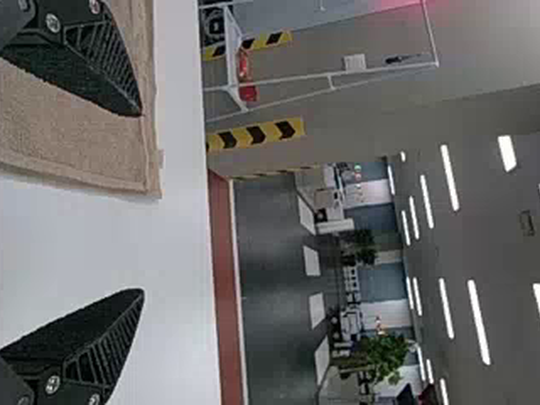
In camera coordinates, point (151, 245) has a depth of 0.5 meters.
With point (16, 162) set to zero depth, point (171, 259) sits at 0.2 meters.
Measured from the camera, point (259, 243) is 4.0 meters away.
